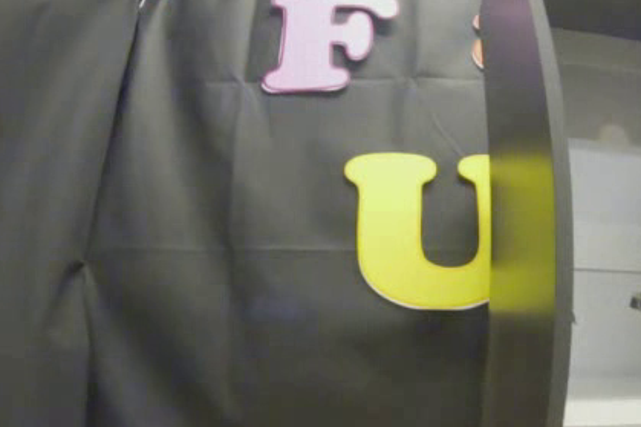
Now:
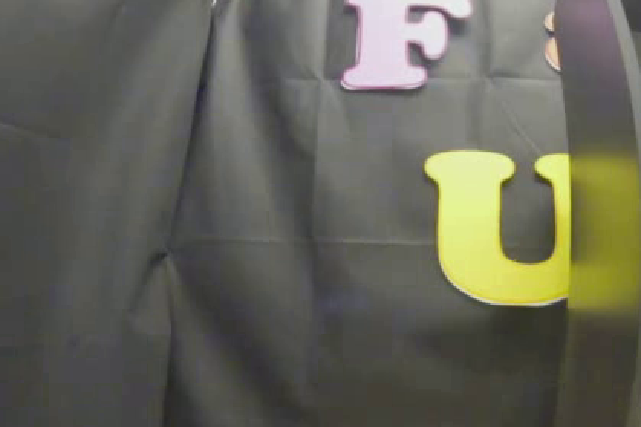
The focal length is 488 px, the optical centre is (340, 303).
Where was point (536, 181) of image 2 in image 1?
[458, 182]
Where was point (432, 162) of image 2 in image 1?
[352, 166]
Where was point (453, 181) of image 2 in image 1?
[374, 184]
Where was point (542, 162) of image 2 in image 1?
[464, 164]
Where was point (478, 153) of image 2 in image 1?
[399, 156]
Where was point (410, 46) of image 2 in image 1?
[334, 47]
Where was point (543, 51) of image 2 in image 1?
[470, 50]
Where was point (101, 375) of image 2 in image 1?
[23, 389]
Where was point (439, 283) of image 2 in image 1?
[360, 289]
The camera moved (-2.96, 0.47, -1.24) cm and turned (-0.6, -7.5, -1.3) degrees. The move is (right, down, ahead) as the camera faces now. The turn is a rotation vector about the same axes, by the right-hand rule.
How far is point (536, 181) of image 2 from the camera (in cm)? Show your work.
In image 1: (458, 182)
Lens distortion: too large to triangulate
Depth: about 79.7 cm
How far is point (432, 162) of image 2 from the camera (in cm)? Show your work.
In image 1: (352, 166)
Lens distortion: too large to triangulate
Depth: about 84.4 cm
